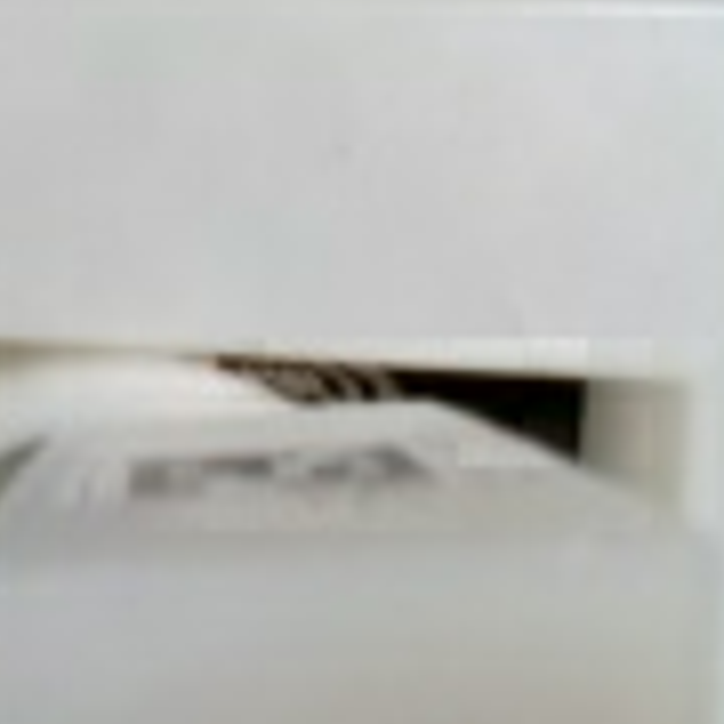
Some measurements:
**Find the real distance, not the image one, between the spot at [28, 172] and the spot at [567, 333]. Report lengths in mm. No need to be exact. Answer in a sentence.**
The spot at [567, 333] lies at a distance from the spot at [28, 172] of about 51 mm.

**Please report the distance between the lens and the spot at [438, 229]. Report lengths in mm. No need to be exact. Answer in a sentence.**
The depth of the spot at [438, 229] is 118 mm.

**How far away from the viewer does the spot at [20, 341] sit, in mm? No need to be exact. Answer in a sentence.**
From the look of it, the spot at [20, 341] is 120 mm from the camera.

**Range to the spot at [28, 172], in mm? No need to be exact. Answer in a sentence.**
The picture puts the spot at [28, 172] at a depth of 112 mm.

